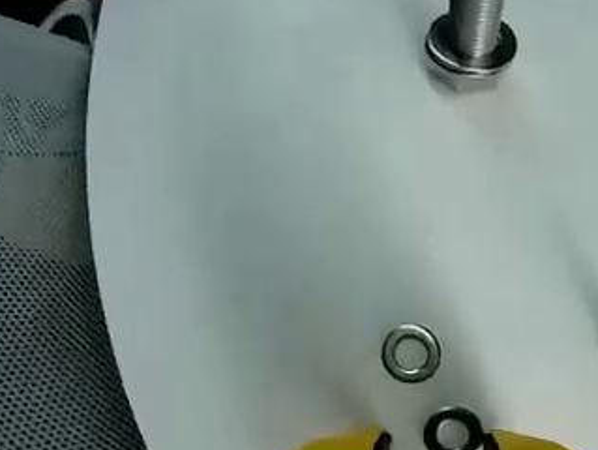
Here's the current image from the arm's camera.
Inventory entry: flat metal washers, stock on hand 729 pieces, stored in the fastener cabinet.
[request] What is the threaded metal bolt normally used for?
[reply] It is normally used to fasten parts together.
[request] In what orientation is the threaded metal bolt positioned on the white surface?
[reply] Upright, resting on its head
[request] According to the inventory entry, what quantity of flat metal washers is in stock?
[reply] 729 pieces
[request] Now determine: the spot at pixel (578,344) or the spot at pixel (274,330), which is farther from the camera?
[reply] spot at pixel (274,330)
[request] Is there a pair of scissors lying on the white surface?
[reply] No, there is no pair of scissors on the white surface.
